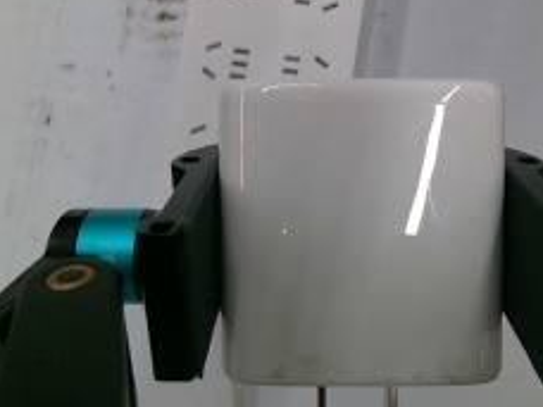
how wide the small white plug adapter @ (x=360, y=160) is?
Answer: About 0.040 m
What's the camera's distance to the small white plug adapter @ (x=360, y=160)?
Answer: About 0.074 m
